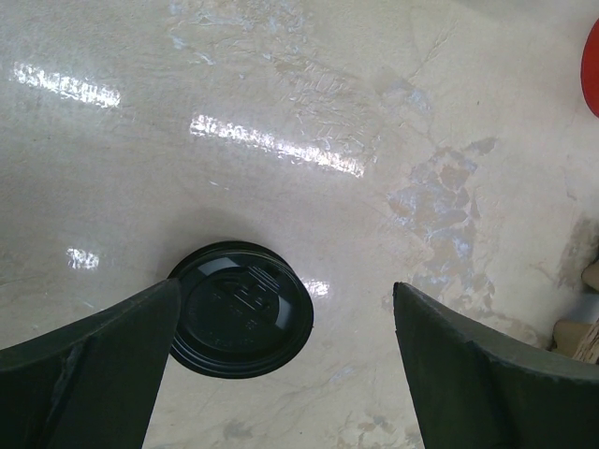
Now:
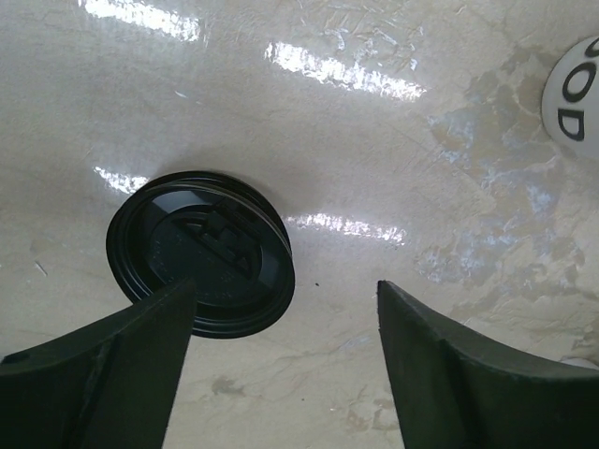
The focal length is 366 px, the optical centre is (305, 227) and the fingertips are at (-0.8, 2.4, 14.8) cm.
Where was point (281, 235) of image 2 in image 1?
[298, 286]
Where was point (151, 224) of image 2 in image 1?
[190, 286]
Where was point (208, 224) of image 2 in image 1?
[241, 281]
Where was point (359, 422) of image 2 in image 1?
[347, 447]
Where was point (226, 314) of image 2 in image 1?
[247, 358]
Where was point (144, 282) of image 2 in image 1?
[183, 339]
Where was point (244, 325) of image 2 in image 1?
[262, 365]
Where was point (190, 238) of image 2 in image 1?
[225, 295]
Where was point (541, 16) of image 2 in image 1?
[449, 129]
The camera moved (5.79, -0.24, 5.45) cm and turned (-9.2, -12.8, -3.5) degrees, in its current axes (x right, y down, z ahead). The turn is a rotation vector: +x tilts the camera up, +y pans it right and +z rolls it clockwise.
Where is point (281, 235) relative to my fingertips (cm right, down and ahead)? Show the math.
Match in image 1: (298, 286)
Lens distortion: small
Without the rotation = (298, 286) rotated by (9.2, 12.8, 3.5) degrees = (379, 229)
Shift in x = 379 - 281 = 98 px
Pixels from centre = 379 - 305 = 74 px
Depth = (focal length * move right - pixels from centre * move ahead) / shift = (366 * 5.79 - 74 * 5.45) / 98 = (2119.14 - 403.3) / 98 = 1715.84 / 98 = 17.5 cm
Right of the camera = (x - centre x) * depth / focal length = (281 - 305) * 17.5 / 366 = -1.1 cm
Down from the camera = (y - centre y) * depth / focal length = (235 - 227) * 17.5 / 366 = 0.4 cm
From the fingertips = (right, down, depth) - fingertips = (-1.1, 0.4, 17.5) - (-0.8, 2.4, 14.8) = (-0.3, -2.0, 2.7) cm
Would the fingertips close on that exact spot? no
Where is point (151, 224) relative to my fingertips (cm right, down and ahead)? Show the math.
Match in image 1: (190, 286)
Lens distortion: small
Without the rotation = (190, 286) rotated by (9.2, 12.8, 3.5) degrees = (275, 221)
Shift in x = 275 - 151 = 124 px
Pixels from centre = 275 - 305 = -30 px
Depth = (focal length * move right - pixels from centre * move ahead) / shift = (366 * 5.79 - (-30) * 5.45) / 124 = (2119.14 - (-163.5)) / 124 = 2282.64 / 124 = 18.4 cm
Right of the camera = (x - centre x) * depth / focal length = (151 - 305) * 18.4 / 366 = -7.7 cm
Down from the camera = (y - centre y) * depth / focal length = (224 - 227) * 18.4 / 366 = -0.2 cm
From the fingertips = (right, down, depth) - fingertips = (-7.7, -0.2, 18.4) - (-0.8, 2.4, 14.8) = (-6.9, -2.6, 3.6) cm
Would the fingertips close on that exact spot? no
